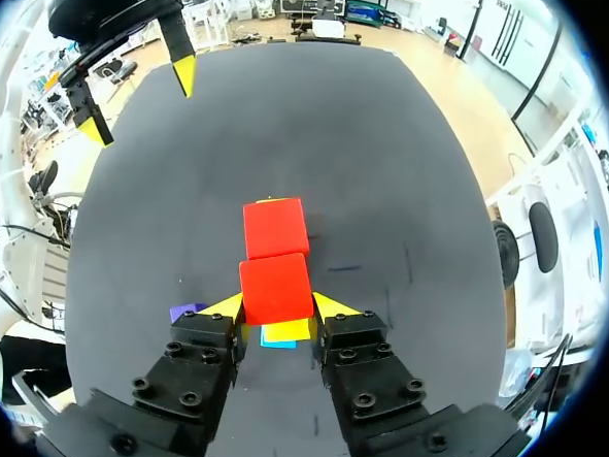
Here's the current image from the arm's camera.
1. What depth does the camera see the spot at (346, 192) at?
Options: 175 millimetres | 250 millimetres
250 millimetres
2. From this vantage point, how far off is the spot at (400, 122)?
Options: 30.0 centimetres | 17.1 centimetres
30.0 centimetres
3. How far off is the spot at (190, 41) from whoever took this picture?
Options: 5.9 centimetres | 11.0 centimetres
11.0 centimetres
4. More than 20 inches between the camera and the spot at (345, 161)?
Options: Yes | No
No
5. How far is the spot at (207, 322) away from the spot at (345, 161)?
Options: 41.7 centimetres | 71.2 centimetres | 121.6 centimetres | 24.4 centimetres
24.4 centimetres
